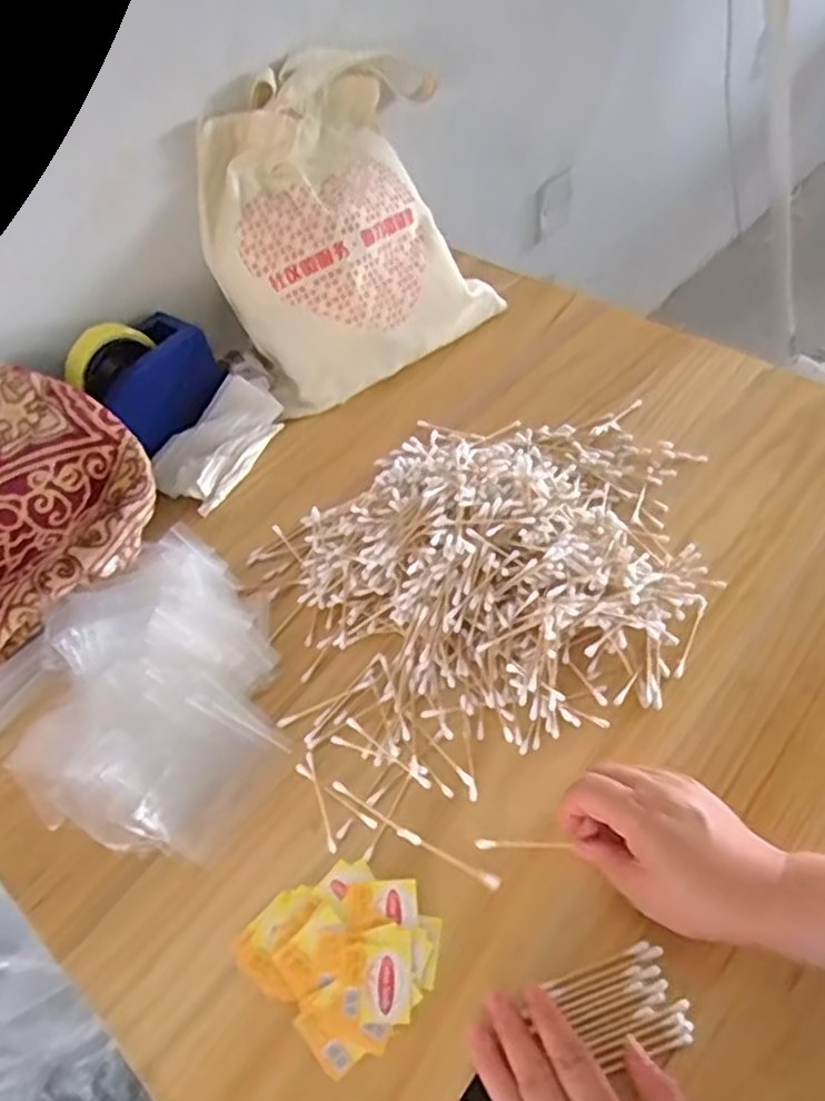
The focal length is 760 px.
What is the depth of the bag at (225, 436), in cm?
73.5
